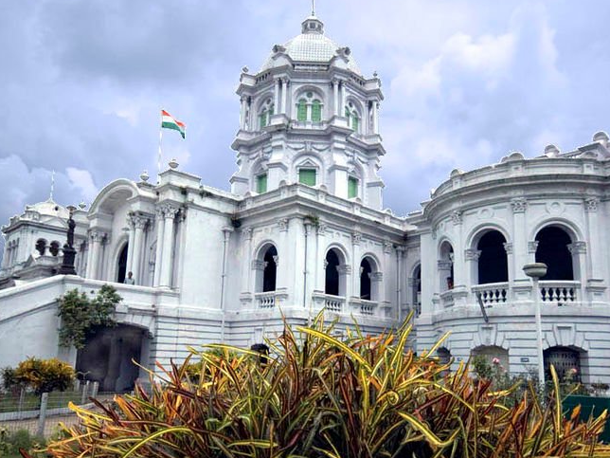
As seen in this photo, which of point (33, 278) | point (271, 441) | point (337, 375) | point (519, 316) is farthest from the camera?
point (33, 278)

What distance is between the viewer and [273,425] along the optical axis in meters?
2.66

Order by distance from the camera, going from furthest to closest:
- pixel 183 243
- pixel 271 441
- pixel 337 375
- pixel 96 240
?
pixel 96 240, pixel 183 243, pixel 337 375, pixel 271 441

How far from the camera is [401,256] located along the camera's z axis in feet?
100

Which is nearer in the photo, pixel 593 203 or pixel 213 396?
pixel 213 396

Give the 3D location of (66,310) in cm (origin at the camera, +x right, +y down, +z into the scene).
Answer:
(-964, 329, 2126)

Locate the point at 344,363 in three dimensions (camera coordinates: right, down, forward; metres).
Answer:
(0.22, 0.75, 2.99)

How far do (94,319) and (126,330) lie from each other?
390 centimetres

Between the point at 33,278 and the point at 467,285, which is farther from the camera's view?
the point at 33,278

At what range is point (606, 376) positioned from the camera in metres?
18.7

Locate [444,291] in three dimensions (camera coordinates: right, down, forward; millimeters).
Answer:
(6006, 2699, 23268)

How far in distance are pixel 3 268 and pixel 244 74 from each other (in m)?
29.2

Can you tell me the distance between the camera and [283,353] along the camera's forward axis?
3.31 m

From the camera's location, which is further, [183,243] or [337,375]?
[183,243]

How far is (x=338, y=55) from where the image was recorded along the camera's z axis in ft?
115

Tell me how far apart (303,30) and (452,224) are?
23053 millimetres

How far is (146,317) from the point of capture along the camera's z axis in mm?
24302

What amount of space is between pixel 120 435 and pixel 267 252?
25390 millimetres

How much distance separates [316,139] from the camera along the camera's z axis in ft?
112

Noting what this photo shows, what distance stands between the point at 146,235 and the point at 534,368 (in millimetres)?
19222

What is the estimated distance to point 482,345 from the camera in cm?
2017

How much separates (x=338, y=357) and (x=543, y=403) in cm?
1091

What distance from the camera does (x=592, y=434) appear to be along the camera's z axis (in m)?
3.14
